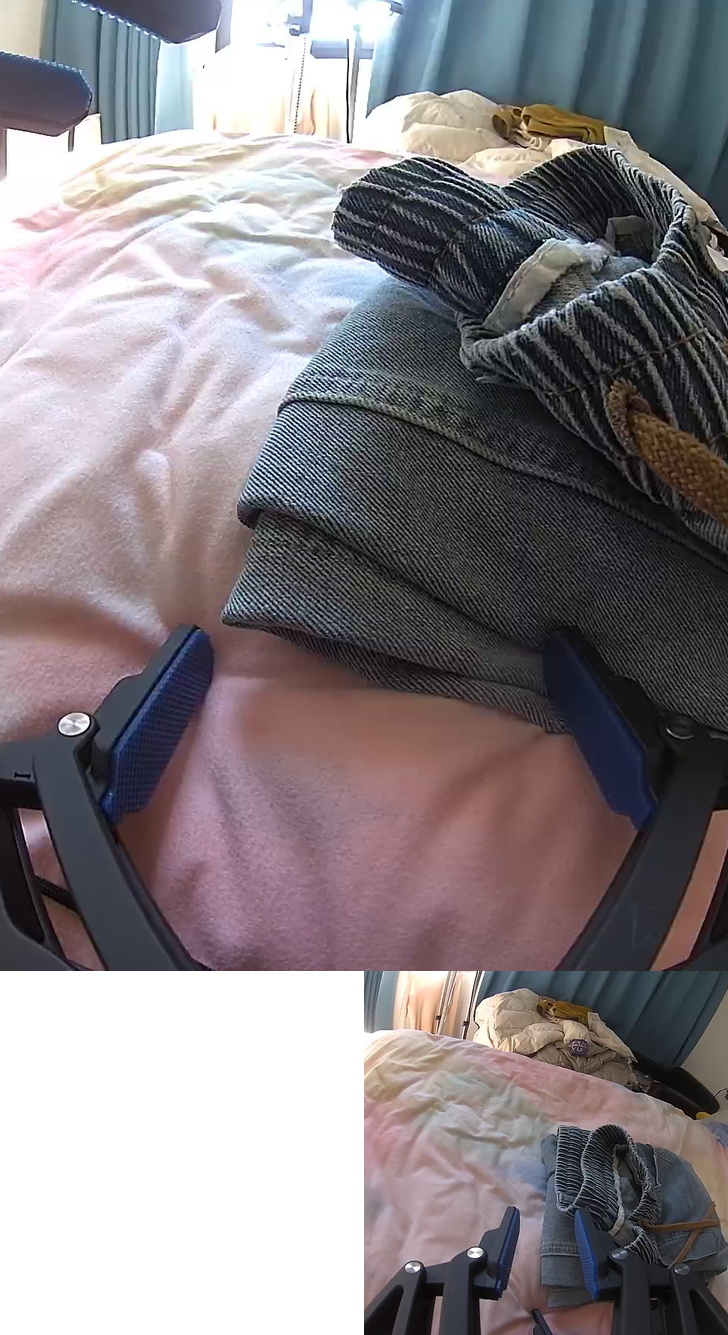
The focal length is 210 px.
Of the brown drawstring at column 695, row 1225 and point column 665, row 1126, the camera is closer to the brown drawstring at column 695, row 1225.
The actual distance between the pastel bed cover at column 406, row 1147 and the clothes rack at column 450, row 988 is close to 109.3 cm.
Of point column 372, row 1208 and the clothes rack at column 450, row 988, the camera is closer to point column 372, row 1208.
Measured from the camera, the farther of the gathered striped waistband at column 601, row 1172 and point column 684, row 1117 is point column 684, row 1117.
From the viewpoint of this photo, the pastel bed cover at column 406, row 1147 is 22.5 cm away.
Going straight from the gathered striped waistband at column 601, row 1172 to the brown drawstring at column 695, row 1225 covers 16.7 cm.
